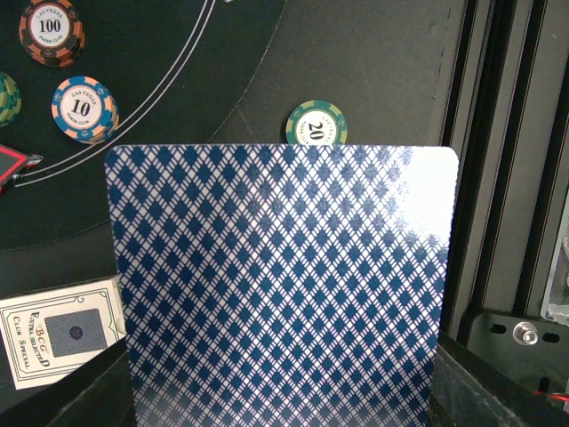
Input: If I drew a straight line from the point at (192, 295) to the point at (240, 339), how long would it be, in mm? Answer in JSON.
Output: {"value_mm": 13}
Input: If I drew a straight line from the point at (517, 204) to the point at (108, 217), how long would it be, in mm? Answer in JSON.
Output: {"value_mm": 285}
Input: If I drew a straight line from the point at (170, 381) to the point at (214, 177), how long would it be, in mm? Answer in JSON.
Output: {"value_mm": 41}
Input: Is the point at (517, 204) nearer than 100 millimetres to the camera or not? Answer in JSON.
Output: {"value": false}
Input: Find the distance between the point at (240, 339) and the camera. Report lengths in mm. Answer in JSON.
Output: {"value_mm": 67}
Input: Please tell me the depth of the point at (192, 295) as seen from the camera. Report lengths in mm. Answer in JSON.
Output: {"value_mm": 65}
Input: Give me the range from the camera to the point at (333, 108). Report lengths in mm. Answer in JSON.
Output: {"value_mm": 226}
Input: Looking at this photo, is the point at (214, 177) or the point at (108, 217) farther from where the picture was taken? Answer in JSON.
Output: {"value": "point at (108, 217)"}
